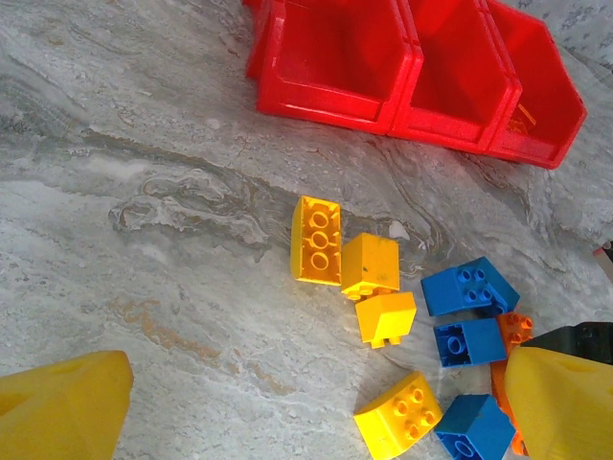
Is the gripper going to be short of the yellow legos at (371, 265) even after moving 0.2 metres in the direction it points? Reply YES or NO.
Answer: NO
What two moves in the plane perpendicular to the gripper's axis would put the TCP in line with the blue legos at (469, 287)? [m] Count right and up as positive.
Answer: (0.121, -0.095)
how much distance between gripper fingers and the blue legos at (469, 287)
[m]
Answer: 0.234
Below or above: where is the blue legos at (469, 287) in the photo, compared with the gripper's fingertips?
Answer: above
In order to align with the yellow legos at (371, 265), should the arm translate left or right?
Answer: right
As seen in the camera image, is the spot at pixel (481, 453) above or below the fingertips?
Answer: below
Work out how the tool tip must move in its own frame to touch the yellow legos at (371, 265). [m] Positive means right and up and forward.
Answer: (0.039, -0.066, 0.162)
